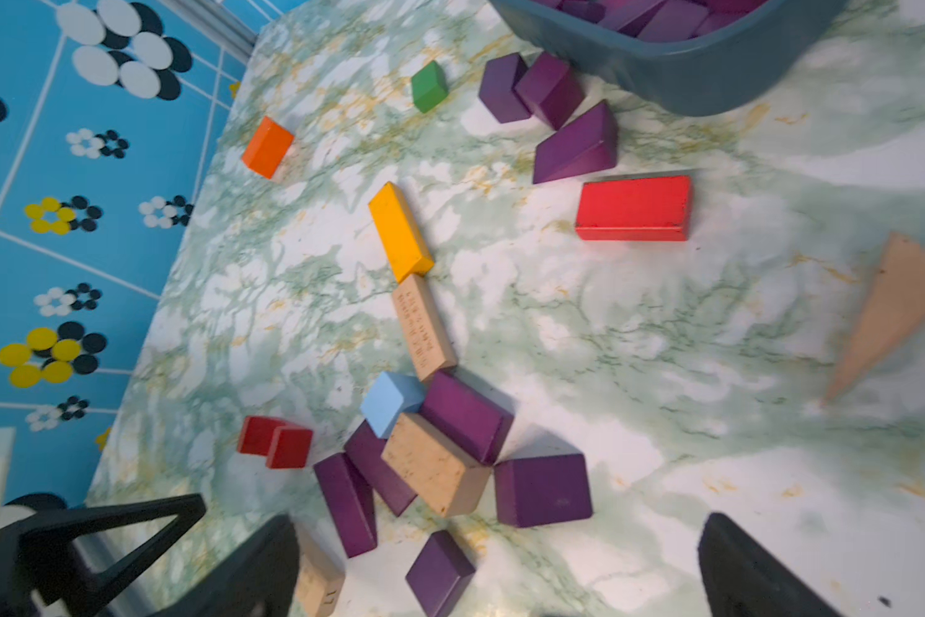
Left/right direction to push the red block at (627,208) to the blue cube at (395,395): left.
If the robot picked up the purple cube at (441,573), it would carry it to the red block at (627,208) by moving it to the right in the frame.
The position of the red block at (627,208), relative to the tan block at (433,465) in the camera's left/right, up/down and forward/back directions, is 10.7 centimetres to the right, 13.3 centimetres up and 0.5 centimetres back.
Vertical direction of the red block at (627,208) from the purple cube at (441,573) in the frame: up
